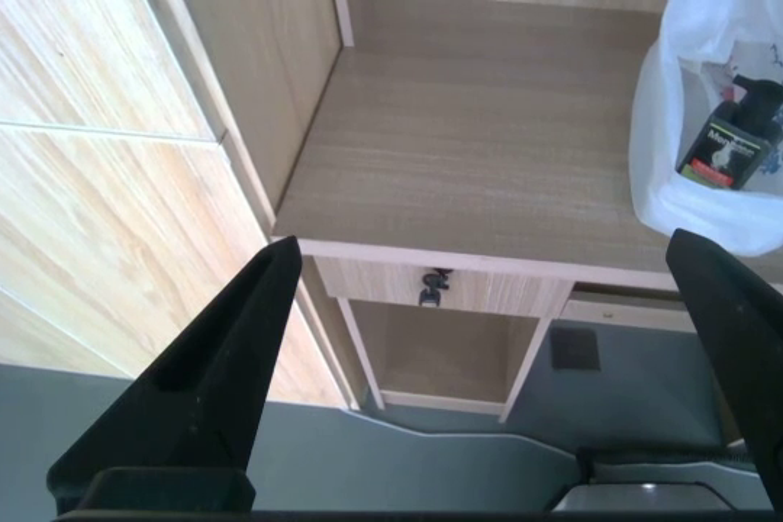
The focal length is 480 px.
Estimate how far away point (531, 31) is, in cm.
66.3
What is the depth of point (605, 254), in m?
0.458
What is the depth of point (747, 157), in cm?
42.7
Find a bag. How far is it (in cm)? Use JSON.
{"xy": [759, 38], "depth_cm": 55.3}
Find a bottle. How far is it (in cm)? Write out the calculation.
Location: (743, 135)
Endpoints: (711, 116), (767, 153)
Apparent size = √((767 − 711)² + (153 − 116)²) = 67 px
True size ≈ 5.6 cm
Distance from the camera = focal length × true size / apparent size = 480 × 5.6 / 67 = 40.1 cm
